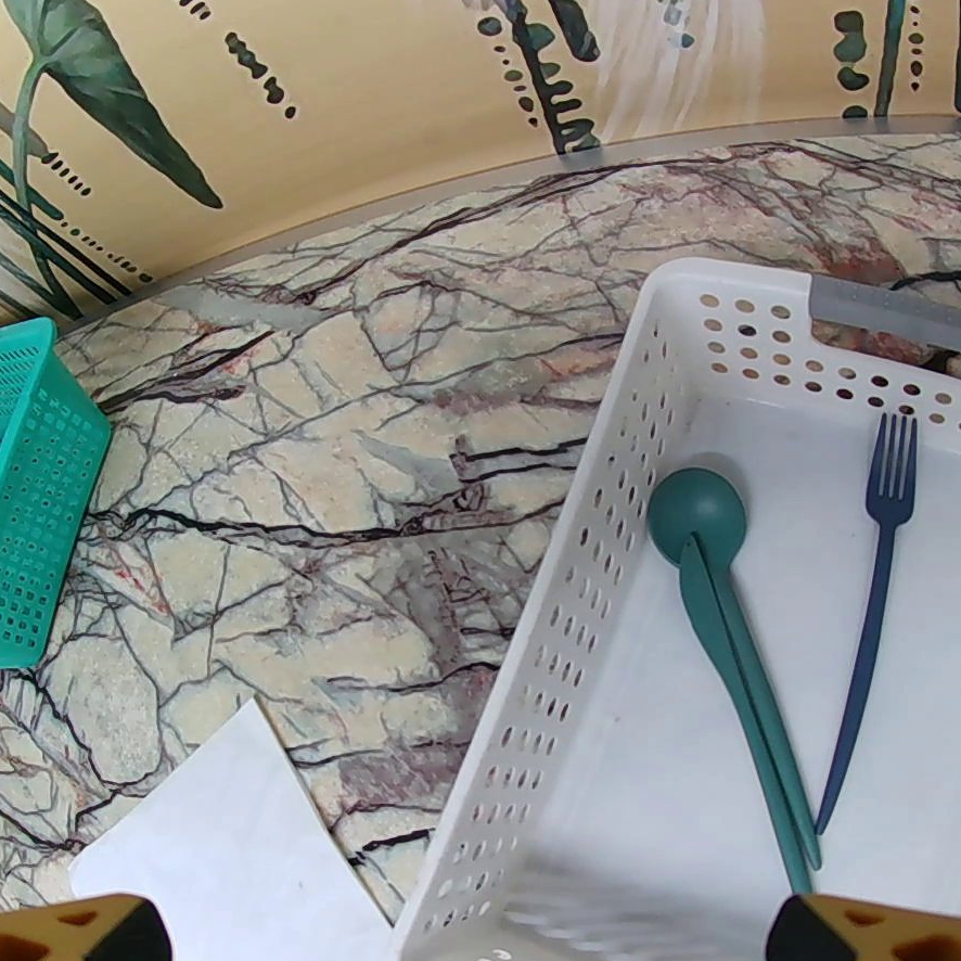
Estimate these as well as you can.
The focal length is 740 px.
If a vertical line swept across the image from right to left, which would it hit last: the fork at <897, 434> or the spoon at <690, 503>?
=> the spoon
To nest the fork at <897, 434> onto the spoon at <690, 503>, which horizontal direction must the fork at <897, 434> move as the camera sees it: right or left?
=> left
